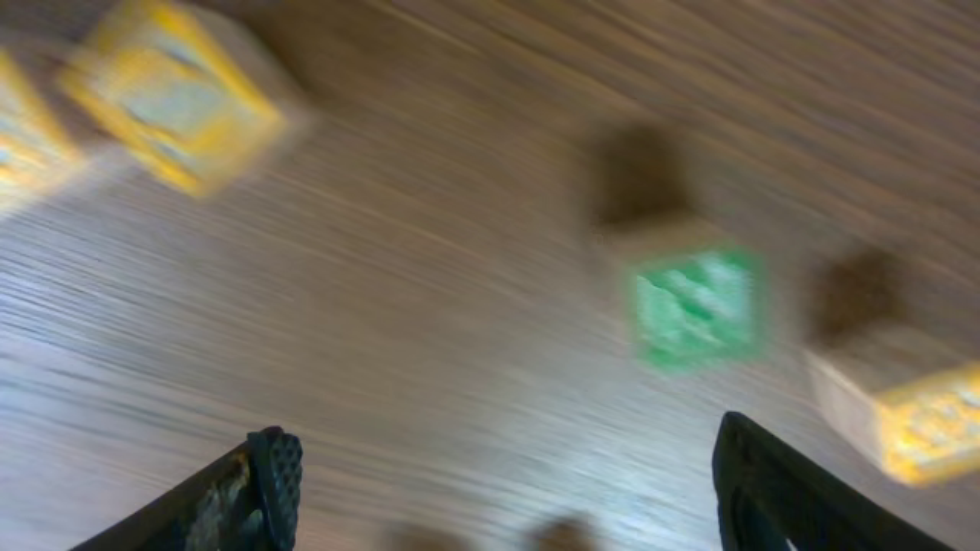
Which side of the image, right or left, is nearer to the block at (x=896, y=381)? right
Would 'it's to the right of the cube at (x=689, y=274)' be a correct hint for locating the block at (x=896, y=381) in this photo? yes
